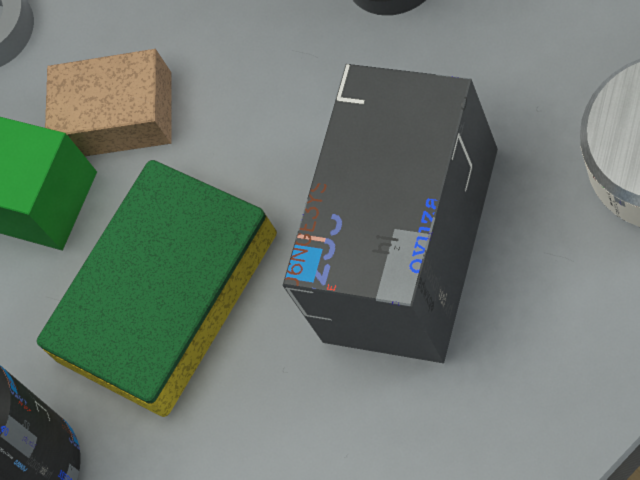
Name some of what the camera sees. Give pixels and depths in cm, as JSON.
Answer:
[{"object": "box", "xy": [111, 102], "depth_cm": 100.6}]

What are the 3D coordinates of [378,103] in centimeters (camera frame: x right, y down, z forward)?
(2.8, -6.6, 90.7)

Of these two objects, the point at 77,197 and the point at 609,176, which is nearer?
the point at 609,176

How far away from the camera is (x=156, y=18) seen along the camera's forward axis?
3.464 feet

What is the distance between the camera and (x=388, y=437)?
3.021ft

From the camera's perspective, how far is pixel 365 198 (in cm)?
88.8

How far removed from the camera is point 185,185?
0.975m

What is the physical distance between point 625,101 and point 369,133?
5.07 inches

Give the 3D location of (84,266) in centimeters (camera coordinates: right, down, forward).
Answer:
(-12.1, 1.4, 97.0)

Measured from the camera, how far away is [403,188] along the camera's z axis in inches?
34.85

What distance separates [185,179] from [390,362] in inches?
5.72

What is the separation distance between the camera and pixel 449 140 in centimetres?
88.9

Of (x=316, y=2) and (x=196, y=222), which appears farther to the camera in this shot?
(x=316, y=2)

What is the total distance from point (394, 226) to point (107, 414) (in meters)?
0.193

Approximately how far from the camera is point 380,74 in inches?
35.95

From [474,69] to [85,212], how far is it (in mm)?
222

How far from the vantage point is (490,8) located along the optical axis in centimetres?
100.4

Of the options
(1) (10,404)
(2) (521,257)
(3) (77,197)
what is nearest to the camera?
(1) (10,404)
